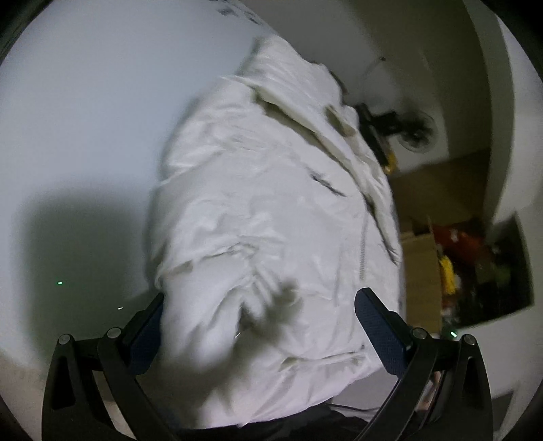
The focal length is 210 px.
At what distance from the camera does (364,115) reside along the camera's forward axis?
1.536 meters

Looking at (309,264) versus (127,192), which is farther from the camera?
(309,264)

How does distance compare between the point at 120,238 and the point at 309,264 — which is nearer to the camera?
the point at 120,238

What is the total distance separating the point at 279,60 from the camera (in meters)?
0.239

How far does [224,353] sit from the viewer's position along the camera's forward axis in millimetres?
97

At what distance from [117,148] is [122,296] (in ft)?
0.322

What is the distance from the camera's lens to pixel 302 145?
0.218 metres

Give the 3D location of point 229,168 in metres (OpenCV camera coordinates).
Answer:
(-0.027, -0.042, 0.140)

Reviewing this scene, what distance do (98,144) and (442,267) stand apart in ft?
7.180

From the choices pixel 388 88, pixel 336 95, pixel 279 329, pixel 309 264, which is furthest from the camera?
pixel 388 88

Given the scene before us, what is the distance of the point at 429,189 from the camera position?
6.645ft

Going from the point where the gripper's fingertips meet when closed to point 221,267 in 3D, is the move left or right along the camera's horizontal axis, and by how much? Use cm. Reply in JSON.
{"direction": "left", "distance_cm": 2.5}

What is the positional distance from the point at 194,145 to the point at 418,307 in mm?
2043

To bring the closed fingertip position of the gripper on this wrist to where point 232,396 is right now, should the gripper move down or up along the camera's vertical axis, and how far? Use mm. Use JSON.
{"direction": "down", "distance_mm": 63}

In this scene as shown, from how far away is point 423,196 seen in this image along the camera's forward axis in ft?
6.735

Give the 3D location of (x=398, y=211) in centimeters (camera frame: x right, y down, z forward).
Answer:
(161.0, -22.1, 222.8)

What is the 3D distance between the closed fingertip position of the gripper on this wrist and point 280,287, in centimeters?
2.4

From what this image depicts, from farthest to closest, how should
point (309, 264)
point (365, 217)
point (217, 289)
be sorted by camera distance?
point (365, 217), point (309, 264), point (217, 289)

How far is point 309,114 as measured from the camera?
0.631 feet

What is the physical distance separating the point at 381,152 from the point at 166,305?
207.0cm

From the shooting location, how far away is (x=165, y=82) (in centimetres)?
14.7

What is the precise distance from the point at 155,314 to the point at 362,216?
1.117ft

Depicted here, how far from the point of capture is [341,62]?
4.435ft

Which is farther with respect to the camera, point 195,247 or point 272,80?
point 272,80

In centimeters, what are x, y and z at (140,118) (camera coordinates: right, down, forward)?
(-10.0, -8.7, 12.7)

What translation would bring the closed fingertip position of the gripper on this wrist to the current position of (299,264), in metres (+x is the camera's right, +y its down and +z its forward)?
(0.027, -0.005, 0.043)

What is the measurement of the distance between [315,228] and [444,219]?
251.0cm
